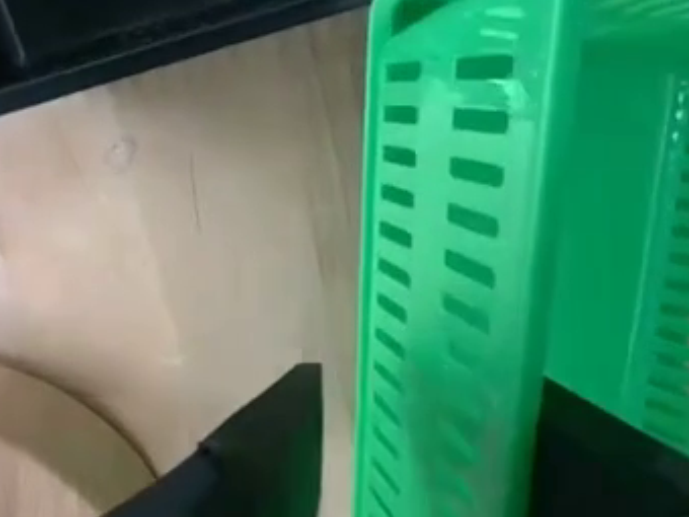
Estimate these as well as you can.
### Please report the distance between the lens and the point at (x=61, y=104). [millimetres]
181 mm, roughly.

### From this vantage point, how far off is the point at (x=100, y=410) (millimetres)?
The depth is 199 mm.

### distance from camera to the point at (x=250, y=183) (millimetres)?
Roughly 187 mm.

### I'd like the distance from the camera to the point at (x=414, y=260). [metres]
0.108 m from the camera.

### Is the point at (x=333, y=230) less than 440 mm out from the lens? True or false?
True

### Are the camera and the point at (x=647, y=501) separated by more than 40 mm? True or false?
True

